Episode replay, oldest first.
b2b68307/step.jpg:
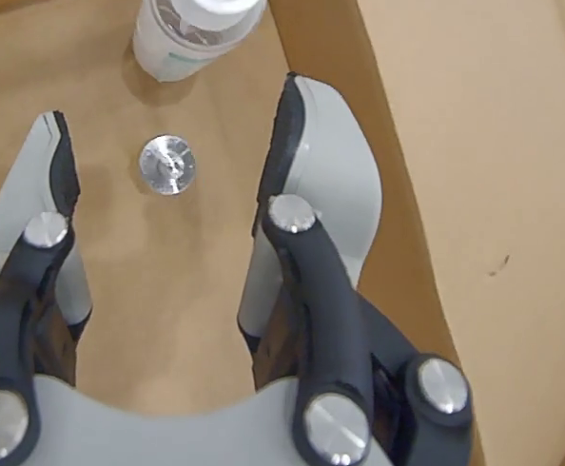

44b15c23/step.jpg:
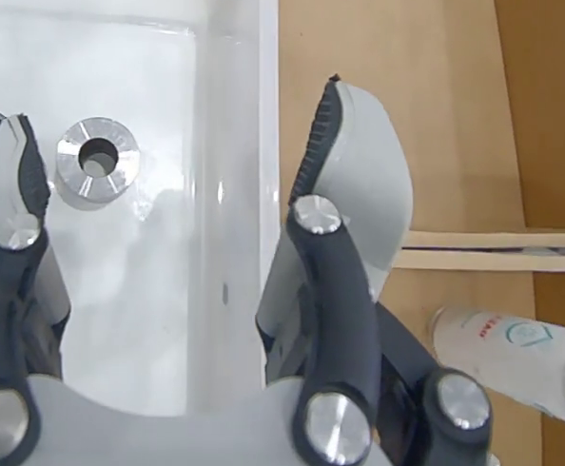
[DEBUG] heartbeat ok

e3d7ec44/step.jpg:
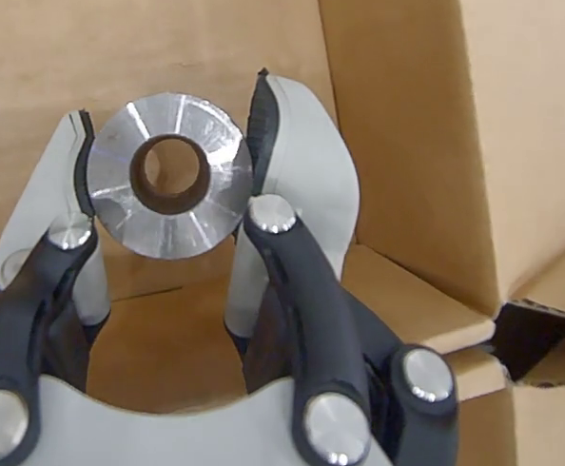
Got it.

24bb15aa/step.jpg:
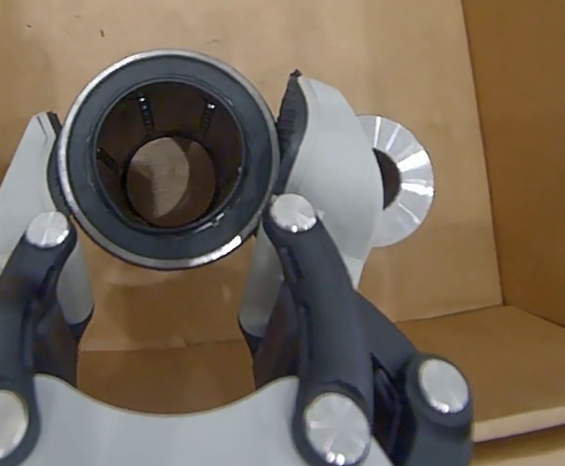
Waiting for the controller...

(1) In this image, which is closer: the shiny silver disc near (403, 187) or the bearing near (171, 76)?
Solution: The bearing.
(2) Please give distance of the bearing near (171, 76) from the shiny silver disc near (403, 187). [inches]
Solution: 2.9 in.
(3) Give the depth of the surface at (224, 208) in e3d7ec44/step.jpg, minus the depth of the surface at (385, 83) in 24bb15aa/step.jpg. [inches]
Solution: -2.9 in.
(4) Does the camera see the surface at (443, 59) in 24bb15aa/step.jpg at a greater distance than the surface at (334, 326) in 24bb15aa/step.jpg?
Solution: Yes.
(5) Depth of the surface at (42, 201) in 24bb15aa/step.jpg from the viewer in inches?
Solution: 3.7 in.
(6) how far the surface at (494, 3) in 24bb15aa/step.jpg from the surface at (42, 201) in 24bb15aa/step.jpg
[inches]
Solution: 7.0 in.
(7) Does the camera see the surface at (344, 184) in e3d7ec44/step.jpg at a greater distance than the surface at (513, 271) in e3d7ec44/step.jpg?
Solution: No.
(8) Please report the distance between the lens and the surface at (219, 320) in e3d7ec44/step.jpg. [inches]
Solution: 6.3 in.
